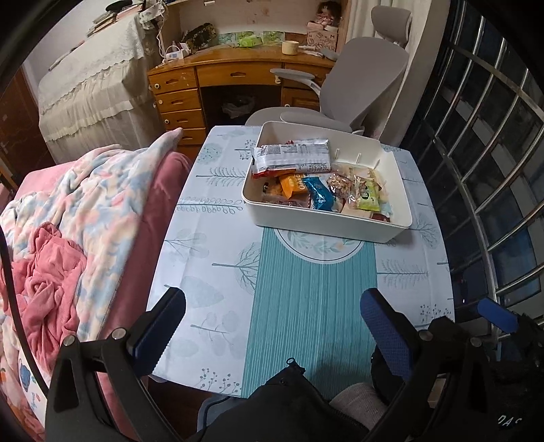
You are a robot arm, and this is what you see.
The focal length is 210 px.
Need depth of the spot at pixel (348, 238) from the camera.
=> 398 millimetres
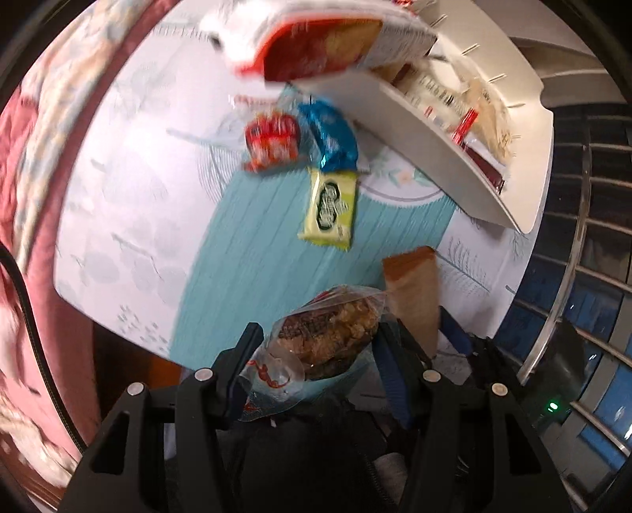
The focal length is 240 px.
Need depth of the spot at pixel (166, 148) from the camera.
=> 180 millimetres
